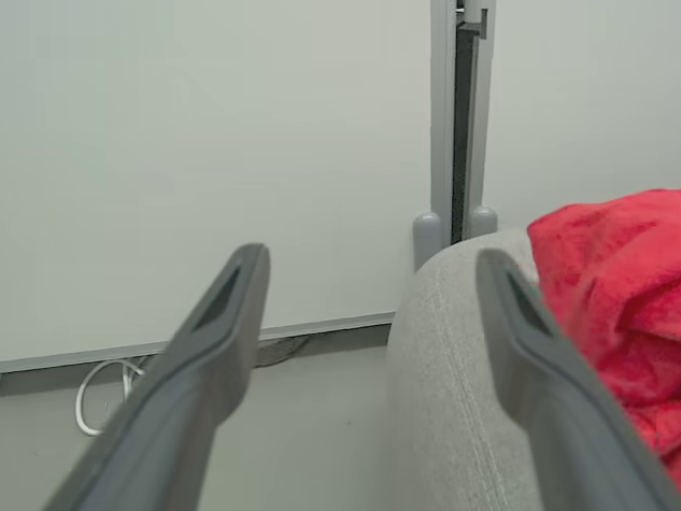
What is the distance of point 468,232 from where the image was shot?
2.440 ft

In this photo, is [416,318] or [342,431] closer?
[416,318]

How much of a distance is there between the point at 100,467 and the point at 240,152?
2.036 feet

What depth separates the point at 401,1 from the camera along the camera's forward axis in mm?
583

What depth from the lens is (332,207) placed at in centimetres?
70.7

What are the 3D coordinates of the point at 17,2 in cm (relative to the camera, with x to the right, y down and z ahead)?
(-34.0, -26.6, 55.6)

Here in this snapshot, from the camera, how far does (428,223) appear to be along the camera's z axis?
0.724 m

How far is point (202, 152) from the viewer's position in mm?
654

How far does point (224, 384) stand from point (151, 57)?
0.597m

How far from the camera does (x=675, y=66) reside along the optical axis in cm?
63.4

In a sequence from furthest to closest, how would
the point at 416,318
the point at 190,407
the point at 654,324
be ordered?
the point at 416,318 > the point at 654,324 > the point at 190,407

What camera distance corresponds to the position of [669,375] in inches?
8.02

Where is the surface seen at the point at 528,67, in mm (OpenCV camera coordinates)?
(232, -233, 629)

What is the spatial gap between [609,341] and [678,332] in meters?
0.028

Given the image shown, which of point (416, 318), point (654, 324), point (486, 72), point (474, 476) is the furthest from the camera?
point (486, 72)

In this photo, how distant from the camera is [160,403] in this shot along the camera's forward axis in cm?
7.1

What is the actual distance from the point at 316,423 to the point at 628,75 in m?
0.620

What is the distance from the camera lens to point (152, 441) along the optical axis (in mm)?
67

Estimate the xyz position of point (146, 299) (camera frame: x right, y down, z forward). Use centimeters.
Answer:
(-27.0, 6.1, 75.3)

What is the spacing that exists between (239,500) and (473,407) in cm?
45.3

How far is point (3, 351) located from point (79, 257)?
0.201 meters

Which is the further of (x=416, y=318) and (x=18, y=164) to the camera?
(x=18, y=164)
